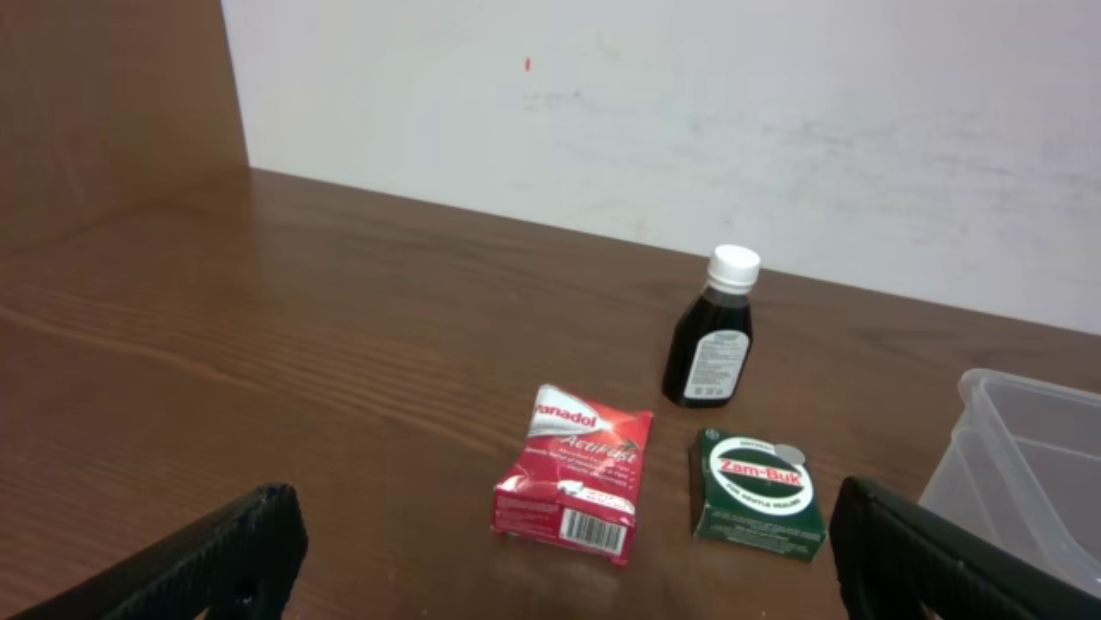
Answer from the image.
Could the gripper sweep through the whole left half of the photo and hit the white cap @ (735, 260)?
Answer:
no
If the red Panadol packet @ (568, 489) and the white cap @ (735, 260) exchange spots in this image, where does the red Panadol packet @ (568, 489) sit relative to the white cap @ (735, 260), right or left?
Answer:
right
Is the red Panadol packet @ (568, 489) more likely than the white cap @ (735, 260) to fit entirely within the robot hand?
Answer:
no
